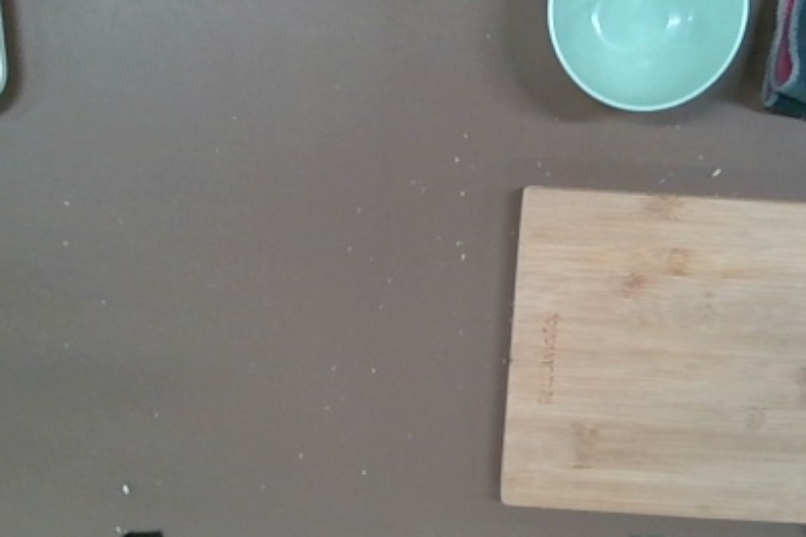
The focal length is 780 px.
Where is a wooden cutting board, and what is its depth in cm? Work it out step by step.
Pixel: (681, 330)
Edges: (741, 518), (762, 202)
Apparent size = sqrt((762 - 741)**2 + (518 - 202)**2) = 317 px
True size ~ 23.7 cm
Depth = focal length * true size / apparent size = 780 * 23.7 / 317 = 58.3 cm
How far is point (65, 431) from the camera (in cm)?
59.9
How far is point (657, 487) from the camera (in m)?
0.579
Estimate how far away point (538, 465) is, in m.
0.578
